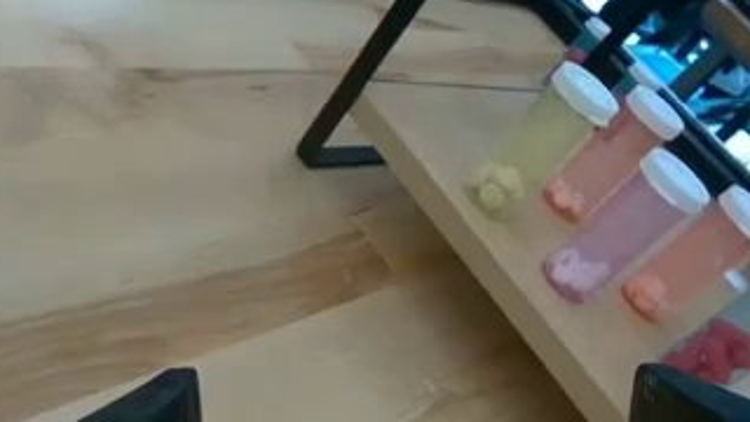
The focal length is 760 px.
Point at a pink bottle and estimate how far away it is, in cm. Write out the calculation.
Pixel: (645, 212)
Edges: (561, 294), (688, 166)
Size in pixels = √((688 − 561)² + (294 − 166)²) = 180 px
Real size ≈ 6.5 cm
Distance = focal length × real size ÷ size in pixels = 760 × 6.5 ÷ 180 = 27.4 cm
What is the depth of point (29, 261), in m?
0.223
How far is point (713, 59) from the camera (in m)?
1.773
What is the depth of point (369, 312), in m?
0.294
